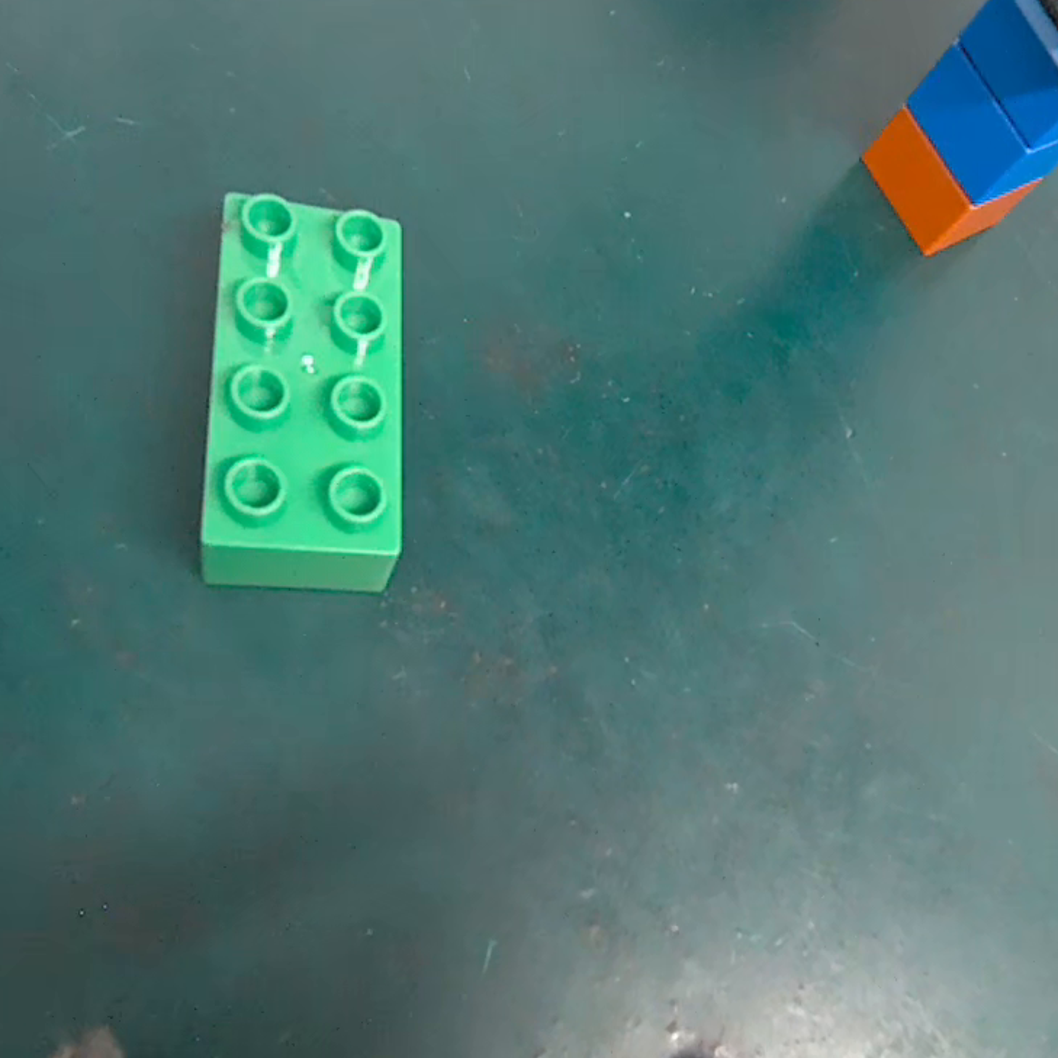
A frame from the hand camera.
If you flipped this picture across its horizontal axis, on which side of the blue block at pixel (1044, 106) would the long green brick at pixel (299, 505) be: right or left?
left

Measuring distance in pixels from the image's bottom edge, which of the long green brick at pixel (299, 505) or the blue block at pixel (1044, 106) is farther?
the blue block

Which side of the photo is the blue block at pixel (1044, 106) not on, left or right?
left

